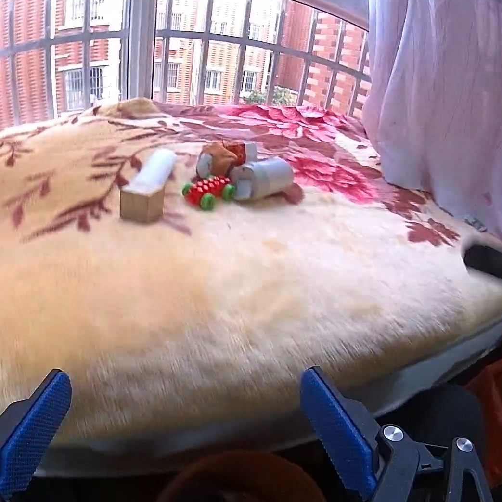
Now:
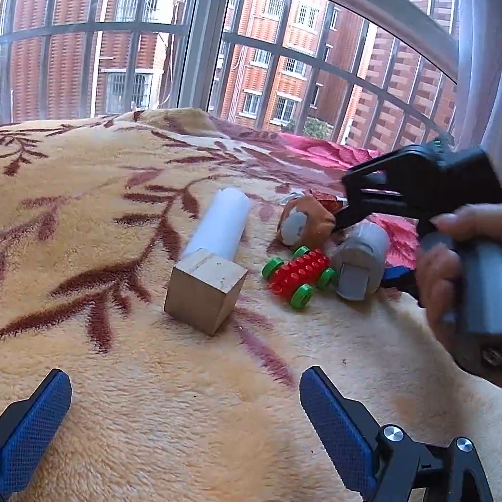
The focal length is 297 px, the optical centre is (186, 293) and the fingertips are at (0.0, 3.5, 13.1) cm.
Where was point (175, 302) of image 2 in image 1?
[125, 210]
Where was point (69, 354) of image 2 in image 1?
[68, 237]
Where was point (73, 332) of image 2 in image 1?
[69, 230]
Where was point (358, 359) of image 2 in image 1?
[242, 226]
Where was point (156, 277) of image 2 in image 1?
[115, 202]
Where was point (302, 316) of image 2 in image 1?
[208, 212]
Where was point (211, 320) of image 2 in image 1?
[144, 214]
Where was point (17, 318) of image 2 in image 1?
[36, 231]
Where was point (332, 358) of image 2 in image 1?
[222, 226]
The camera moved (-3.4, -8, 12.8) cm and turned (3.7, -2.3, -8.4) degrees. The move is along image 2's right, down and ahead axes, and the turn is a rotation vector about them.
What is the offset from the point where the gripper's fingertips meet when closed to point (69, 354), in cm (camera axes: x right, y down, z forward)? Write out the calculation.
In image 1: (68, 237)
Lens distortion: too large to triangulate
Depth by eye ≈ 13.6 cm
Right of the camera ≈ -5.8 cm
Down from the camera ≈ 3.0 cm
Offset = (right, down, depth) - fingertips = (-5.8, 3.0, 13.6) - (0.0, 3.5, 13.1) = (-5.8, -0.5, 0.5) cm
If I closed now, would that point be between the fingertips? no
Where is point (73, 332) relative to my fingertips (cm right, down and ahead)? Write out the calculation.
In image 1: (69, 230)
Lens distortion: too large to triangulate
Depth by eye ≈ 15.0 cm
Right of the camera ≈ -6.1 cm
Down from the camera ≈ 2.1 cm
Offset = (right, down, depth) - fingertips = (-6.1, 2.1, 15.0) - (0.0, 3.5, 13.1) = (-6.1, -1.4, 1.9) cm
If I closed now, would that point be between the fingertips? no
